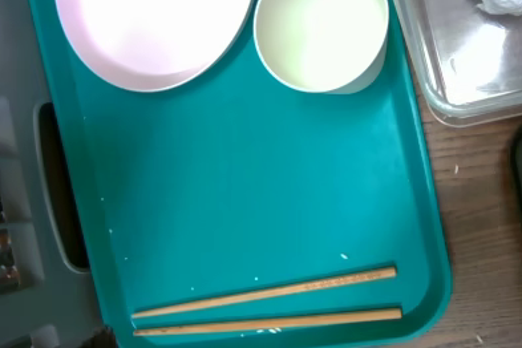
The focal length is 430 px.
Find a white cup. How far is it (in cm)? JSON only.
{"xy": [323, 9], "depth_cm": 24.0}
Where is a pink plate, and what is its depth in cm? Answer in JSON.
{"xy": [152, 8], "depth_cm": 35.5}
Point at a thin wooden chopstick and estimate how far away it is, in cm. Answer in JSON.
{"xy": [385, 272], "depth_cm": 32.1}
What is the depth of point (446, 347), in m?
0.320
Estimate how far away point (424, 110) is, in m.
0.307
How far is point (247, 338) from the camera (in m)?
0.358
